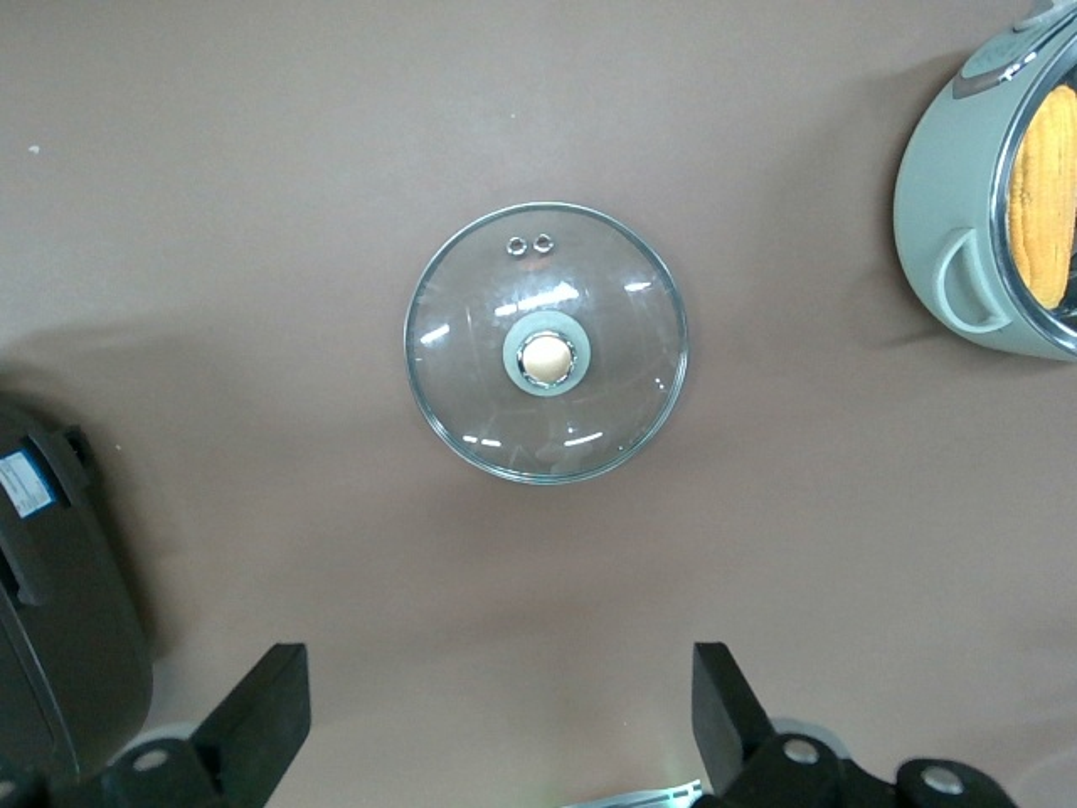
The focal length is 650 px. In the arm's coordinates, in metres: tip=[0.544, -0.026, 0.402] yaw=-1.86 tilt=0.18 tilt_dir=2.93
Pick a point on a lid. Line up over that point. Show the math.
Lid: at (547, 327)
Where the gripper would land: (523, 368)
Error right in the picture ≈ 0.020 m
Error up in the picture ≈ 0.029 m
Picture right, in the arm's axes = (cos(yaw), sin(yaw)) = (cos(-1.86), sin(-1.86)) = (-0.285, -0.958)
Picture up, in the arm's axes = (-sin(yaw), cos(yaw)) = (0.958, -0.285)
Move = error right × picture right + error up × picture up = 0.020 × (-0.285, -0.958) + 0.029 × (0.958, -0.285) = (0.022, -0.027) m
Goal = tip + move = (0.544, -0.026) + (0.022, -0.027) = (0.566, -0.053) m
Length of the move = √(0.022² + (-0.027)²) = 0.035 m
Lined up to begin with (within 0.02 m)? 0.035 ≥ 0.02, so no
